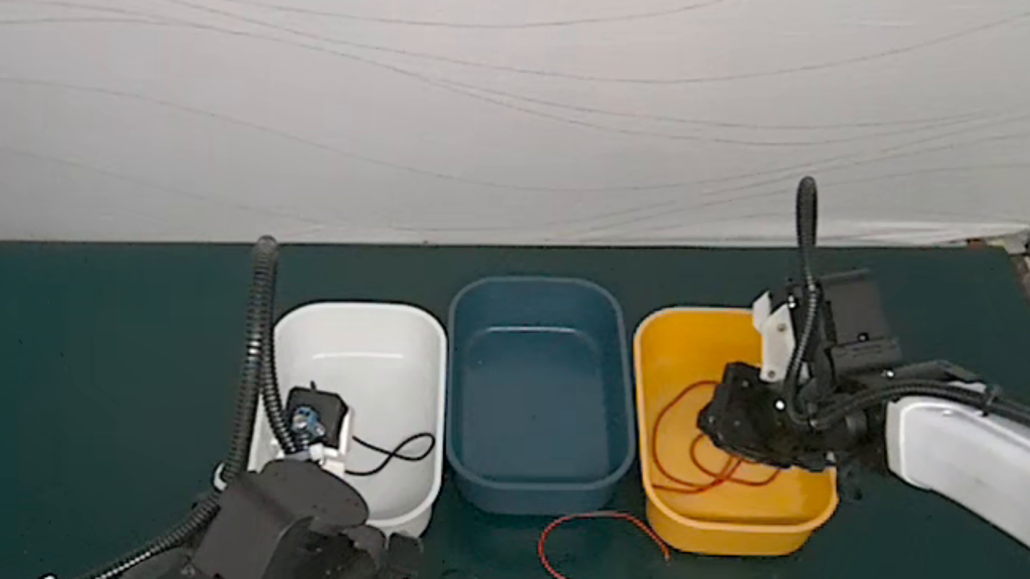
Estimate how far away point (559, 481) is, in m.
1.002
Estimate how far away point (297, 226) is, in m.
1.242
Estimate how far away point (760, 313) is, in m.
0.952
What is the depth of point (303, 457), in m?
0.616
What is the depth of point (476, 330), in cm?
113.8
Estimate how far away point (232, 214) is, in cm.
122.7
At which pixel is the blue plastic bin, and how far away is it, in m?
(543, 375), 1.128 m
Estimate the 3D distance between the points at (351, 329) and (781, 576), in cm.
44.3
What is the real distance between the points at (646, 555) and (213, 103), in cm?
59.2
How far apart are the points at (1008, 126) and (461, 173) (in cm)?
55.0
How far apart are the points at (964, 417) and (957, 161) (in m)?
0.603
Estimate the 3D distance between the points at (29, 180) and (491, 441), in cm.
55.0
